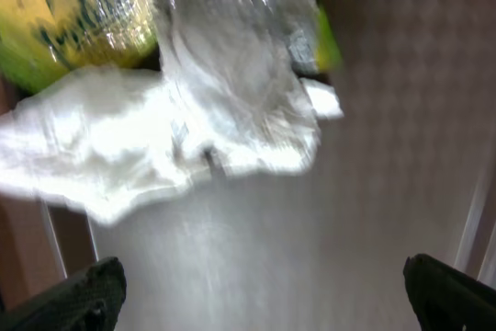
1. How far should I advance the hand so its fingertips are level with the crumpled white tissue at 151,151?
about 0.061 m
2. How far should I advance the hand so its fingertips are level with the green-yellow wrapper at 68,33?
about 0.055 m
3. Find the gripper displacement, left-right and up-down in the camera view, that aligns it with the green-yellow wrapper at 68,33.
left by 0.075 m / up by 0.068 m
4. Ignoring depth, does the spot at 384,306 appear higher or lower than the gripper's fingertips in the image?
lower
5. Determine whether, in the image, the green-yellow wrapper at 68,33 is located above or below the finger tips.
above
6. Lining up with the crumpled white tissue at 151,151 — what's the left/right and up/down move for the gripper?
left by 0.053 m / up by 0.016 m
